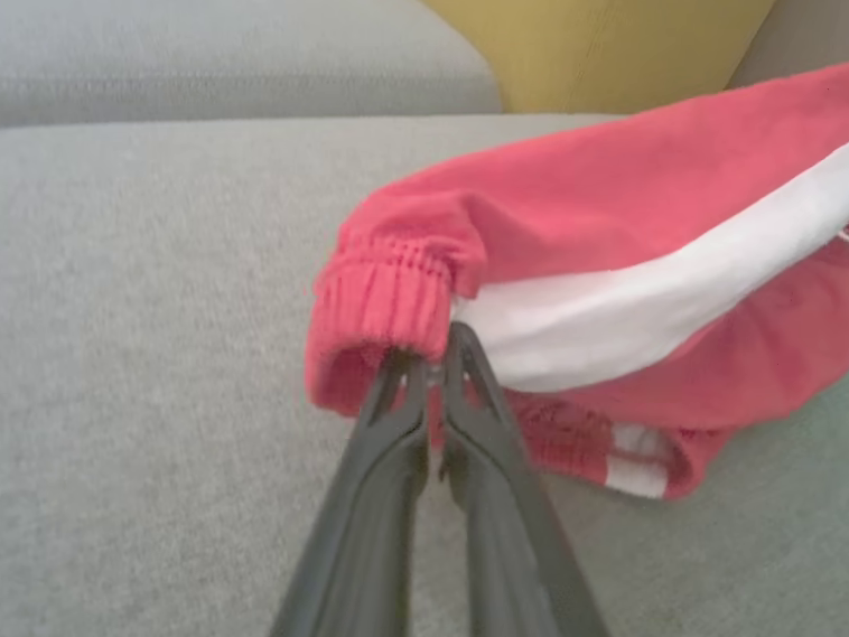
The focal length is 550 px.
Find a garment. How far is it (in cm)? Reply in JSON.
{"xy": [623, 242], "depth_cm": 14.5}
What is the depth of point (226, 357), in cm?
19.2
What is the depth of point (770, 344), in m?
0.208
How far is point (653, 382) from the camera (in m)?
0.174
